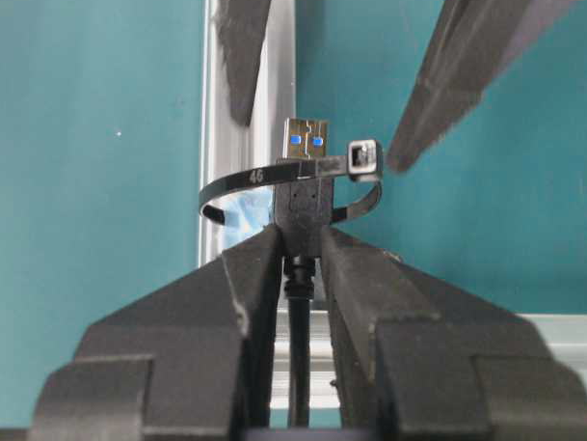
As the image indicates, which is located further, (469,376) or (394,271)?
(394,271)

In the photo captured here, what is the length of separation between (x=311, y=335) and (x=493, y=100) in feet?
0.463

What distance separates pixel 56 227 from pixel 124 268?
0.028m

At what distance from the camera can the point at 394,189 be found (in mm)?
252

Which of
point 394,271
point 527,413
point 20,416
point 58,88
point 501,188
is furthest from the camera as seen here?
point 501,188

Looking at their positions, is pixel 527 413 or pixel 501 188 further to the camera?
pixel 501 188

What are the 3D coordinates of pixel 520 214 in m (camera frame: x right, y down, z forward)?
(0.095, -0.002, 0.263)

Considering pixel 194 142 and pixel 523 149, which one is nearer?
pixel 194 142

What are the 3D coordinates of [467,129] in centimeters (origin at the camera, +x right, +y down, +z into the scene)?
(7.4, -3.9, 26.7)

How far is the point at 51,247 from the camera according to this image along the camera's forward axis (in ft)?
0.706

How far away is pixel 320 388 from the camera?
7.73 inches

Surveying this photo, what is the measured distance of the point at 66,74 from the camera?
0.232 metres

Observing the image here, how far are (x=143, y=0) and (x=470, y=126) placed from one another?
144mm

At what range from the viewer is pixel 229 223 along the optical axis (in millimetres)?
194

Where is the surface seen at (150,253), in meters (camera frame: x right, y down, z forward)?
(-0.051, 0.012, 0.222)

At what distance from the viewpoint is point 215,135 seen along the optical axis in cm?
21.0

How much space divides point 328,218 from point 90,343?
0.303ft

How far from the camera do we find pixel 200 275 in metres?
0.106

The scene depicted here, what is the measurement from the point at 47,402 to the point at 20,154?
175 mm

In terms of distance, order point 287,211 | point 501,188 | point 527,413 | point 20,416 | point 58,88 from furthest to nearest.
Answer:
1. point 501,188
2. point 58,88
3. point 20,416
4. point 287,211
5. point 527,413

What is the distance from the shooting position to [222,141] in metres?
0.210

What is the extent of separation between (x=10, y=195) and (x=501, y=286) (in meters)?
0.189

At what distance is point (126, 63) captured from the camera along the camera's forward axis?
0.238m
